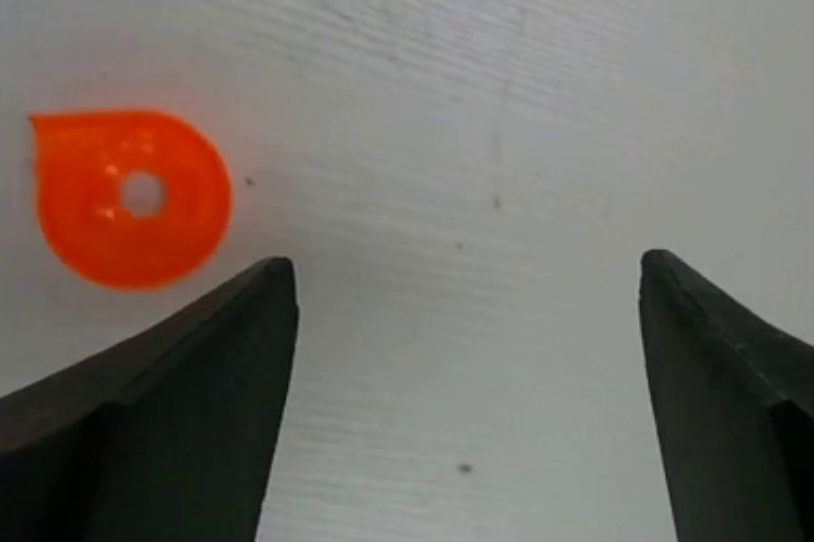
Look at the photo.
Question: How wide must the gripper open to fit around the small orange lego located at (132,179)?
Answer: 0.047 metres

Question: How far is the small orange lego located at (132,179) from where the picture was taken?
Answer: 0.224 metres

